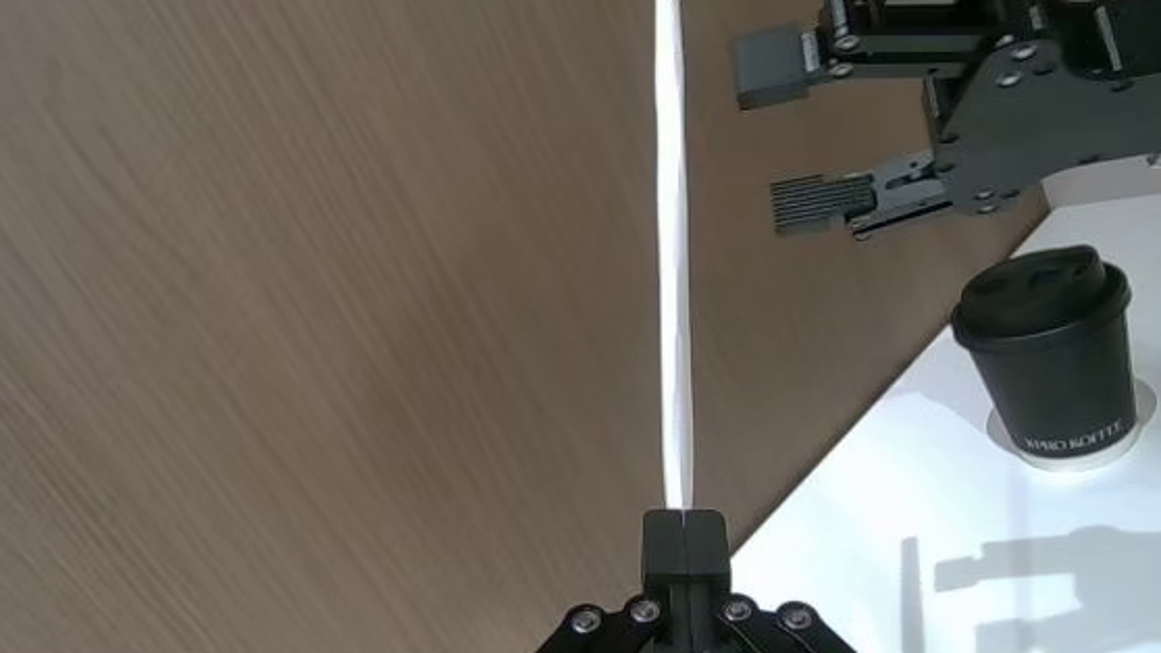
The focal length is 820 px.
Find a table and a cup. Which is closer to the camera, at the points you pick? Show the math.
Table: at (1153, 604), depth ≈ 35.1 cm
Cup: at (1053, 362), depth ≈ 41.1 cm
Comparison: 35.1 < 41.1
Closer: table
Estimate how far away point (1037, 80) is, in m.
0.201
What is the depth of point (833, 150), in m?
0.581
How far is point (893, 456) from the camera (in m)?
0.535
